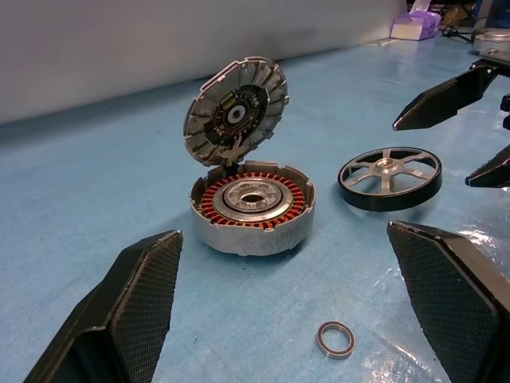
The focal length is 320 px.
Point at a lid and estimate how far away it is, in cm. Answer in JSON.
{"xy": [236, 111], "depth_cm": 23.4}
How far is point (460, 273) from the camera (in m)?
0.07
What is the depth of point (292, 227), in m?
0.21
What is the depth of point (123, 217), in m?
0.27
